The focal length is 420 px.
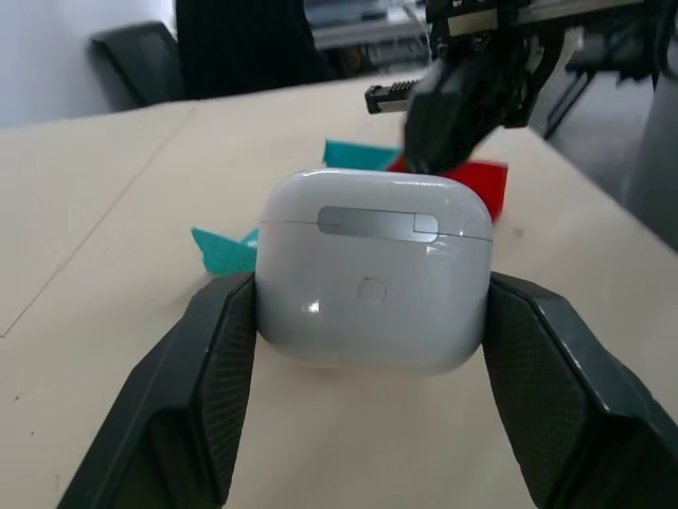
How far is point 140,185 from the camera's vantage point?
0.47 metres

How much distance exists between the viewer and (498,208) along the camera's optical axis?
310 millimetres

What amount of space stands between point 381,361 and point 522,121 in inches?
6.47

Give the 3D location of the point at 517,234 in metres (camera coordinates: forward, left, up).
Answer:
(0.300, -0.129, 0.015)

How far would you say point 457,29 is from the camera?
0.596ft

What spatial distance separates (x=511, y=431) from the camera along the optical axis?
0.261 feet

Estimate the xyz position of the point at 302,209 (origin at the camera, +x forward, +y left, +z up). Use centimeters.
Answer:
(9.1, 0.8, 1.0)

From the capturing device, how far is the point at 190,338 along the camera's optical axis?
0.07 metres

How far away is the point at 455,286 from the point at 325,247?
0.03 metres

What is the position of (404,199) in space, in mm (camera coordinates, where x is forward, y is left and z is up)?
(89, -14, 12)

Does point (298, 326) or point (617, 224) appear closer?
point (298, 326)

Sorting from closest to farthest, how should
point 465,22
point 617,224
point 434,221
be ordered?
1. point 434,221
2. point 465,22
3. point 617,224

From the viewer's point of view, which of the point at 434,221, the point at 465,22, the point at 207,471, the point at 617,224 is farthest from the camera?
the point at 617,224

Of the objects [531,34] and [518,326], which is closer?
[518,326]

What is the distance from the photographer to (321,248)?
89 millimetres

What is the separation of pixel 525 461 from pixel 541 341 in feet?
0.07

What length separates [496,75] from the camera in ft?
0.60

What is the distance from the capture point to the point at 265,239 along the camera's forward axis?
0.10 m

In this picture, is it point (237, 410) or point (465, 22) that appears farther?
point (465, 22)

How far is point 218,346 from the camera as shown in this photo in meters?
0.07

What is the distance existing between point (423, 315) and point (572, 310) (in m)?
0.03

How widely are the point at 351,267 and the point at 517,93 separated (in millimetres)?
150
